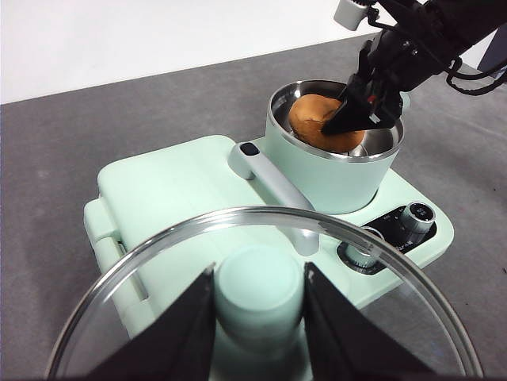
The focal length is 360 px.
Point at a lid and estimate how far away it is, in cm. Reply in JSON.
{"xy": [223, 290], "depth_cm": 11.0}
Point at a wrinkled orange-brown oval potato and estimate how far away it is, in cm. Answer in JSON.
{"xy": [312, 110], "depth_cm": 42.0}
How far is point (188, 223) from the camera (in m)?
0.190
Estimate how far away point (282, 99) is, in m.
0.445
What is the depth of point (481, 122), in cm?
71.4
